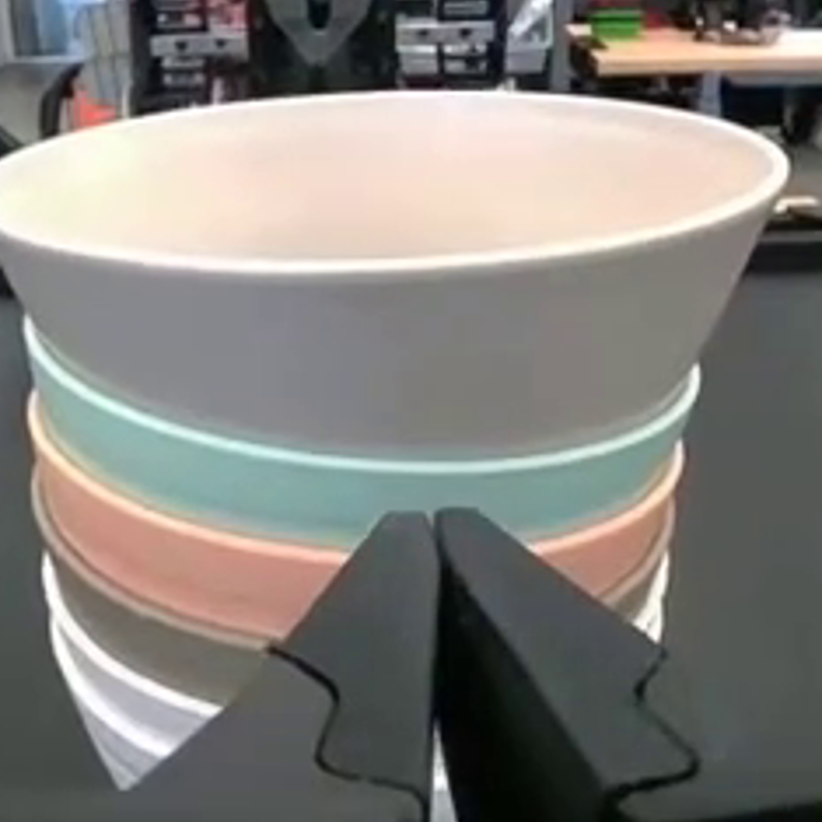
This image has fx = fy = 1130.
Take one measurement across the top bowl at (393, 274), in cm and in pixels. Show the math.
Real span ≈ 13.3 cm
Opposite edges: (8, 274), (736, 274)
Span in pixels = 736 - 8 = 728 px
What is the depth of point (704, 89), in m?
2.436
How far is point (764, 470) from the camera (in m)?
0.497
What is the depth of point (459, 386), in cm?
19.1
